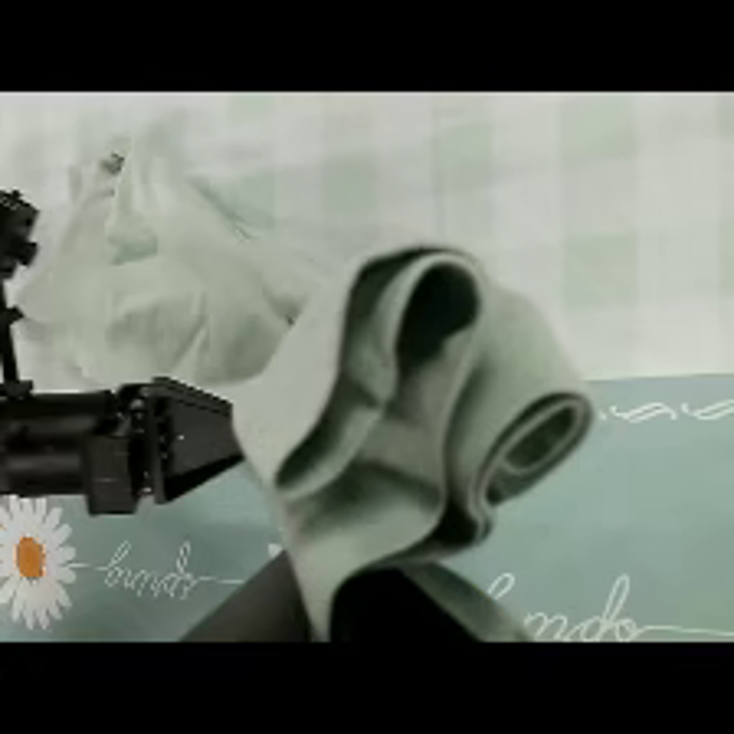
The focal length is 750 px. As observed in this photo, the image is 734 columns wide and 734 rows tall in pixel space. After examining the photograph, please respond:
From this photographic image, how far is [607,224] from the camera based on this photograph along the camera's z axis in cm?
41.4

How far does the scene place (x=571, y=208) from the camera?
0.42m

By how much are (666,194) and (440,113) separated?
0.14 metres

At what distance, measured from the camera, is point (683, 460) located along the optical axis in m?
0.39

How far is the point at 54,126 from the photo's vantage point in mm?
641

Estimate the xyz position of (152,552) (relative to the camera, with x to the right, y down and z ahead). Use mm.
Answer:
(-131, 114, 592)

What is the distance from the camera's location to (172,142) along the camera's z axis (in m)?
0.57

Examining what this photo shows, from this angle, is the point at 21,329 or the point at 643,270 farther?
the point at 21,329

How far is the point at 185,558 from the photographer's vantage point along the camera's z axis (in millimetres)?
574

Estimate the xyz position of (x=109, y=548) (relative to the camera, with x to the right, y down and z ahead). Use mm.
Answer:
(-171, 116, 616)

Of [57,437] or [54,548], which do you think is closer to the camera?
[57,437]

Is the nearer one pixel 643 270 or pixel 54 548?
pixel 643 270

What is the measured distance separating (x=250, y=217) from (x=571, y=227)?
226 mm

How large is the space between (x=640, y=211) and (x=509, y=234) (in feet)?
0.23

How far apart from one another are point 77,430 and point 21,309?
0.876 feet

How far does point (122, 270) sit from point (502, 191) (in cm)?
29.5

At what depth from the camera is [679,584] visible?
1.296 ft

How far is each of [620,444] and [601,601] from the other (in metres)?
0.09

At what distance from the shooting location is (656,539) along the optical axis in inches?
15.79

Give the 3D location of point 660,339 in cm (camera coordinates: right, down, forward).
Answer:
(18.1, -3.7, 40.0)

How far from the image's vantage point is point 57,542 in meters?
0.65
